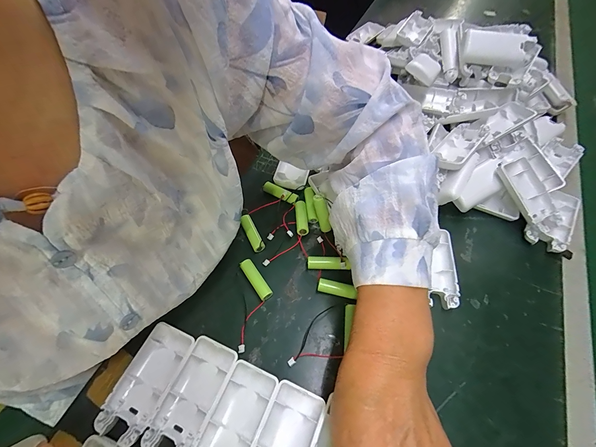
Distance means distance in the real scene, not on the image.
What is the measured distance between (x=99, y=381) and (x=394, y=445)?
26.6cm

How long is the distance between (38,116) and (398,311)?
25.7 cm

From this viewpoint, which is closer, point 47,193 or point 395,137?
point 47,193

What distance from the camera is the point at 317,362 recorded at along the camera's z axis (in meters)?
0.27

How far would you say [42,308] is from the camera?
6.86 inches

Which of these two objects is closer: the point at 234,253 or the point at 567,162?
the point at 234,253

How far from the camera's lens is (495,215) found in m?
0.36

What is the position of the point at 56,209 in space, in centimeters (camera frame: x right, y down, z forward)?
(-14.7, -0.9, 16.7)

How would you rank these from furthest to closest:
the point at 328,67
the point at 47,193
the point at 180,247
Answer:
1. the point at 180,247
2. the point at 328,67
3. the point at 47,193

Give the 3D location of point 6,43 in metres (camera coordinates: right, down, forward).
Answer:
(-0.142, -0.088, 0.134)

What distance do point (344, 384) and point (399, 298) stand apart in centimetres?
7.2

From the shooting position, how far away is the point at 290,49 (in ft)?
0.63

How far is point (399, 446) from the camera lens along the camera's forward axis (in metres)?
0.17

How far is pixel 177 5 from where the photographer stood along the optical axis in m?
0.14

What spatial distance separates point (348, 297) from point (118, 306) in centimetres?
21.1

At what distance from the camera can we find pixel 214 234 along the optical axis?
10.50 inches

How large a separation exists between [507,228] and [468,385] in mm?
205

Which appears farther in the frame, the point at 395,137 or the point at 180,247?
the point at 180,247

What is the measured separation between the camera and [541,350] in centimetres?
27.8

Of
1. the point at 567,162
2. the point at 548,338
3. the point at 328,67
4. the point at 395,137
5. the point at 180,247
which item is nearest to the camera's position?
the point at 328,67

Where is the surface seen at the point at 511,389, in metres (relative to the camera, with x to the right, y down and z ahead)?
(0.201, 0.157, 0.260)

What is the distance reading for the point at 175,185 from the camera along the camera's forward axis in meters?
0.23

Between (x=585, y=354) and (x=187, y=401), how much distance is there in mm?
388
